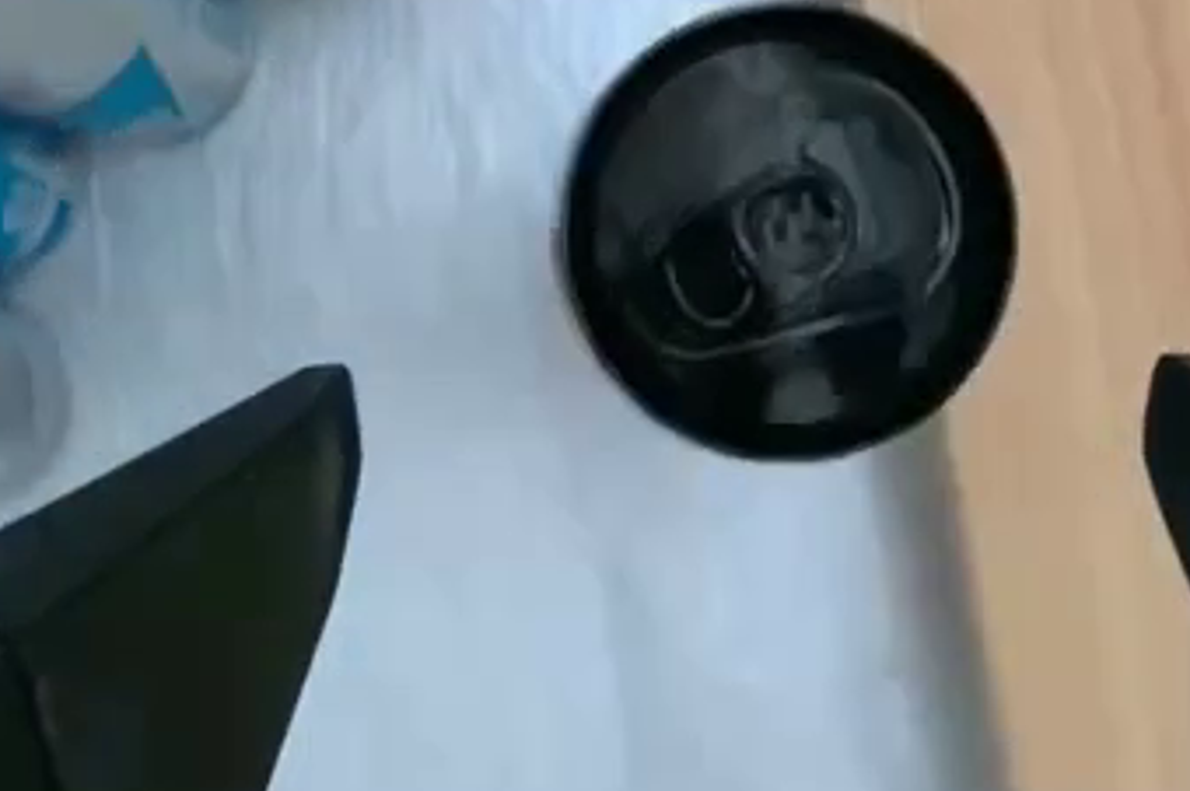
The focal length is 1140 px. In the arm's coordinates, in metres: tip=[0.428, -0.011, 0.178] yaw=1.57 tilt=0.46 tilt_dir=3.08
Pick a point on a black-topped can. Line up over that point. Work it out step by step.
Black-topped can: at (789, 239)
Spot straight below the gripper: (728, 421)
Error right in the picture ≈ 0.008 m
Error up in the picture ≈ 0.021 m
Picture right, in the arm's axes = (cos(yaw), sin(yaw)) = (cos(1.57), sin(1.57)) = (0.001, 1.000)
Picture up, in the arm's axes = (-sin(yaw), cos(yaw)) = (-1.000, 0.001)
Move = error right × picture right + error up × picture up = 0.008 × (0.001, 1.000) + 0.021 × (-1.000, 0.001) = (-0.021, 0.008) m
New position = tip + move = (0.428, -0.011) + (-0.021, 0.008) = (0.407, -0.003) m
Distance to move = √((-0.021)² + 0.008²) = 0.022 m
Lined up before the move (within 0.02 m)? 0.022 ≥ 0.02, so no
